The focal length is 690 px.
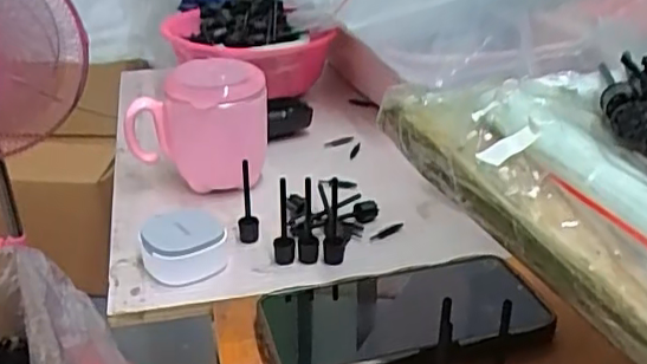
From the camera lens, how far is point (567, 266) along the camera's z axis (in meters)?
0.22

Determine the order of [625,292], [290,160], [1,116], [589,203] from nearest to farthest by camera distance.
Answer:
[625,292], [589,203], [290,160], [1,116]

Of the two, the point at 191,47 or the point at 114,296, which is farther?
the point at 191,47

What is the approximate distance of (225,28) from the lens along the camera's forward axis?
0.71 metres

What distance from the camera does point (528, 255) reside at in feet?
0.80

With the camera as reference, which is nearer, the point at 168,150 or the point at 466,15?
the point at 466,15

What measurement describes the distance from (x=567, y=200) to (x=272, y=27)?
20.23 inches

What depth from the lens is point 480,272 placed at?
46.3cm

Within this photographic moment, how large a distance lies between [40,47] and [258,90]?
2.006 ft

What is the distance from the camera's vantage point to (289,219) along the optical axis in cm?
51.1

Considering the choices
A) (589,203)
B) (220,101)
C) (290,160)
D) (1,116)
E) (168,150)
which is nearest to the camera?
(589,203)

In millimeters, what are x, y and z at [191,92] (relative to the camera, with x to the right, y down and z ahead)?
(-98, -66, 510)

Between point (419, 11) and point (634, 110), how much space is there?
0.22 m

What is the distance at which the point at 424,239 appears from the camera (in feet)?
1.61

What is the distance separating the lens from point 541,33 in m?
0.59

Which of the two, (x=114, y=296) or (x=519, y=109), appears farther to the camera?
(x=114, y=296)

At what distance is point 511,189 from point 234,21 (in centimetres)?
50.0

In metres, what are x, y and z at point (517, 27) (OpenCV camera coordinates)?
(0.162, -0.129, 0.573)

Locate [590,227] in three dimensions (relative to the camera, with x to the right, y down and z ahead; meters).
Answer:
(0.090, 0.015, 0.231)

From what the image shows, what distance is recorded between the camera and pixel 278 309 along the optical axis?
19.39 inches

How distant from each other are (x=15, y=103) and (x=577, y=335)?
2.978 feet

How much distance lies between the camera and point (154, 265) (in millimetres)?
454

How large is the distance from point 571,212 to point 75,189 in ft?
4.53
